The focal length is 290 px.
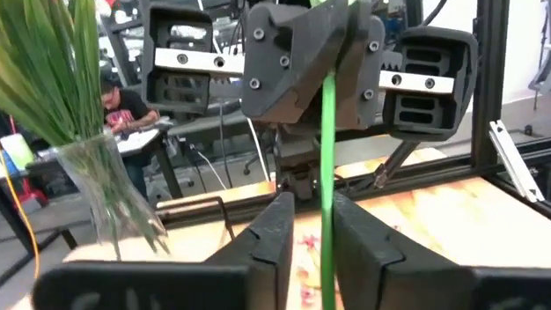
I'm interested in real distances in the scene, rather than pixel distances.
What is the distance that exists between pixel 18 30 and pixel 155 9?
0.297 ft

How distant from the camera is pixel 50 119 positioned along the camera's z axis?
0.653 feet

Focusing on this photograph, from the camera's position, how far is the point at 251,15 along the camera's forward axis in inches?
5.64

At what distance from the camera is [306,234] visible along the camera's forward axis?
513 millimetres

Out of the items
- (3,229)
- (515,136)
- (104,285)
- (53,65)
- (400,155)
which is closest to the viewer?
(104,285)

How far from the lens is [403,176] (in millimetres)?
592

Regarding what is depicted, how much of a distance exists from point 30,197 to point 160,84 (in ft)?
12.735

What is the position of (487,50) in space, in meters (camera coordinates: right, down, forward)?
(0.355, -0.175, 0.475)

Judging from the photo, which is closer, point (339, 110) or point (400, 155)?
point (339, 110)

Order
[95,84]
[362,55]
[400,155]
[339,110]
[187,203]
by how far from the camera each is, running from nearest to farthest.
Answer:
[362,55] < [339,110] < [95,84] < [400,155] < [187,203]

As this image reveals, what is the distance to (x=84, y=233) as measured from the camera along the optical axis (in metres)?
2.295

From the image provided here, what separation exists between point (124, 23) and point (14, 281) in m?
2.376

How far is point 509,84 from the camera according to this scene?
2706mm

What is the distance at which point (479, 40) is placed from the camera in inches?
18.71

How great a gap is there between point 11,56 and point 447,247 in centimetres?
52.0

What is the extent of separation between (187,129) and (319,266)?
25.46 inches

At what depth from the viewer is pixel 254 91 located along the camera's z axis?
147 millimetres

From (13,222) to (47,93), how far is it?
9.086ft

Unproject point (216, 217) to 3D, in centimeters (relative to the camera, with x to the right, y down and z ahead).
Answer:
(-12.7, 13.4, 61.4)

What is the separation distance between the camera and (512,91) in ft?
8.908

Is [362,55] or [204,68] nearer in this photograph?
[362,55]

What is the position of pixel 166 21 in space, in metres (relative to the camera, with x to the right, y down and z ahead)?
(-0.060, -0.073, 0.156)

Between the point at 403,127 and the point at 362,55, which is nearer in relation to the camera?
the point at 362,55
